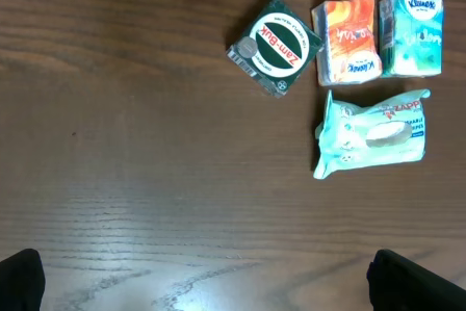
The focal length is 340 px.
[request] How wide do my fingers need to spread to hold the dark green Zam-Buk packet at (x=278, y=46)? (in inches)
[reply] The dark green Zam-Buk packet at (x=278, y=46): about 2.4 inches.
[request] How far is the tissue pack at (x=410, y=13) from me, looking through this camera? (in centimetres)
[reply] Roughly 30.8 centimetres.
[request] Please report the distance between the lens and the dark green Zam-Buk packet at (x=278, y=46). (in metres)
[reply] Roughly 0.297 metres.
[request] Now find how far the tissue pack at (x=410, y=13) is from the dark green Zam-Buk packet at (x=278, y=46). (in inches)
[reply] Roughly 5.1 inches.
